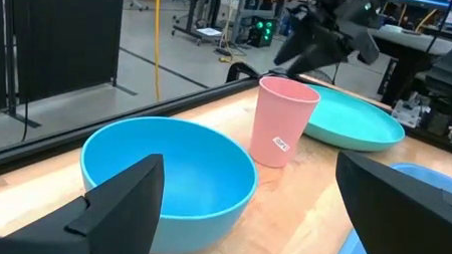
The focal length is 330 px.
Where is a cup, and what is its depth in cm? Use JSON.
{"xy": [287, 98], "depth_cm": 39.6}
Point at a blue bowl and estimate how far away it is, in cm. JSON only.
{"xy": [209, 166], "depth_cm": 34.3}
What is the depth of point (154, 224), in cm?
9.5
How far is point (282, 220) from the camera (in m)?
0.356
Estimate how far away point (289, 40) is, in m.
0.496
